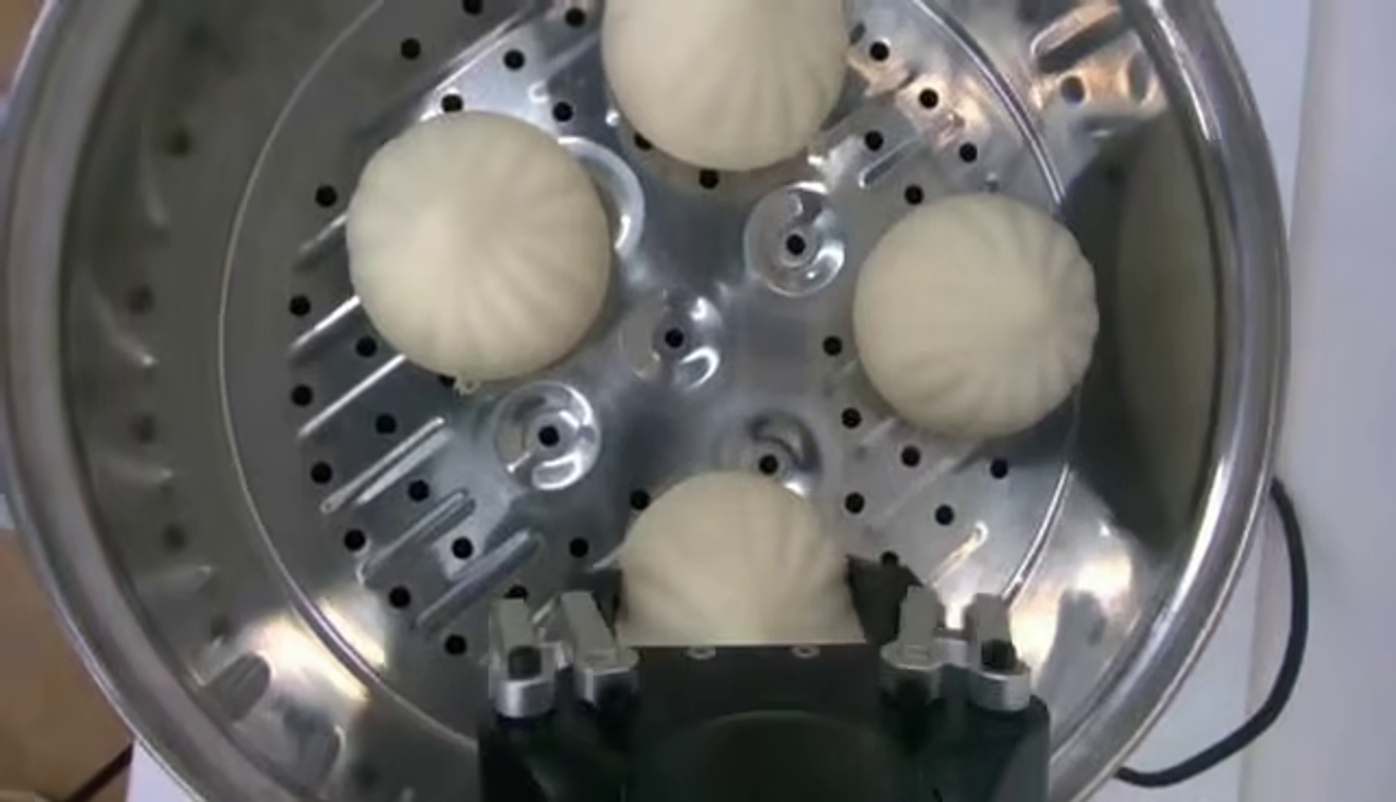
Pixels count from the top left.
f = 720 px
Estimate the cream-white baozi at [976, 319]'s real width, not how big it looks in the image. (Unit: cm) 6.7
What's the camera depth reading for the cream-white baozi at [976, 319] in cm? 19.7
